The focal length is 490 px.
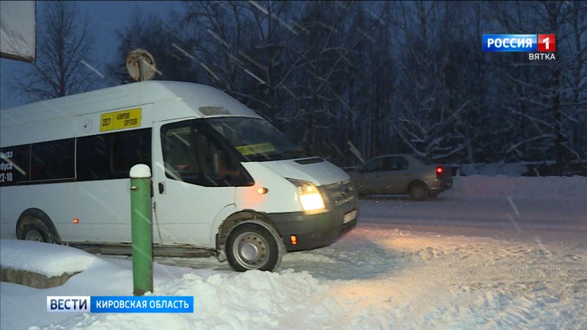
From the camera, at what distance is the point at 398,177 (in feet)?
53.0

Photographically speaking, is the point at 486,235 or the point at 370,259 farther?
the point at 486,235

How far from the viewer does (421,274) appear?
19.8 feet

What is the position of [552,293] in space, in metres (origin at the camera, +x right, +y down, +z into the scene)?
(2.76, 1.37, 5.18)

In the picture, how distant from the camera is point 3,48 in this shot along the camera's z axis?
145 inches

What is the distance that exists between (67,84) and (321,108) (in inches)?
650

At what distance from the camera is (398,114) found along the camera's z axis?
31391mm

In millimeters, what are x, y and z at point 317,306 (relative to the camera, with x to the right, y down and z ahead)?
(233, 1381, 4762)

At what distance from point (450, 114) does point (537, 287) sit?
24397 mm

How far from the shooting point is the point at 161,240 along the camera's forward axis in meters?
6.53

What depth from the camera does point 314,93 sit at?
2655cm

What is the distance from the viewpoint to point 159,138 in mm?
6477

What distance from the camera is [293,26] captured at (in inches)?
1093

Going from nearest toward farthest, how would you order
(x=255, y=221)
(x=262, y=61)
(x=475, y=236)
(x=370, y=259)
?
(x=255, y=221) → (x=370, y=259) → (x=475, y=236) → (x=262, y=61)

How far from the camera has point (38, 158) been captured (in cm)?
793

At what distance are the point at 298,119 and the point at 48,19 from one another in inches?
631

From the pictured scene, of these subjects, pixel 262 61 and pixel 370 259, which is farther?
pixel 262 61

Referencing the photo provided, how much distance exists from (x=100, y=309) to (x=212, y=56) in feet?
83.1

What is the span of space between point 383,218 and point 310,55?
16.9m

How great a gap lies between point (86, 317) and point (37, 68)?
1395 centimetres

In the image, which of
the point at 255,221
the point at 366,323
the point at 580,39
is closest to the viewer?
the point at 366,323

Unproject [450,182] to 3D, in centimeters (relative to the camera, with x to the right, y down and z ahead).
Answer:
(506, 56, 1573)

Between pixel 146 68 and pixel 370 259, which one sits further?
pixel 146 68
